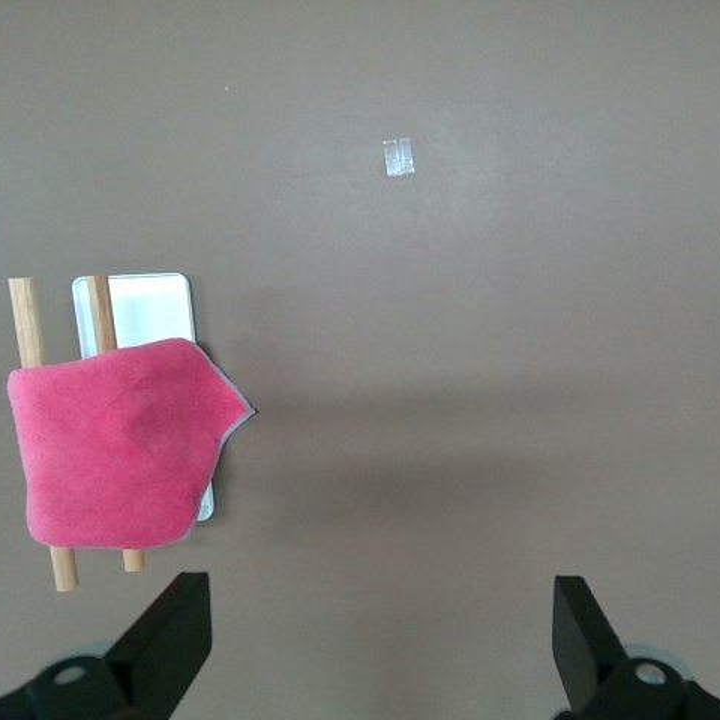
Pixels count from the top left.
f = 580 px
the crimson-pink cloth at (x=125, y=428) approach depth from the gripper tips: 28cm
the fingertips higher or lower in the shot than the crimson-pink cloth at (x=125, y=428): lower
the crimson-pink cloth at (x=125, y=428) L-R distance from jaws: left 22cm
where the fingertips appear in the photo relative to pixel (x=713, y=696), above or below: above
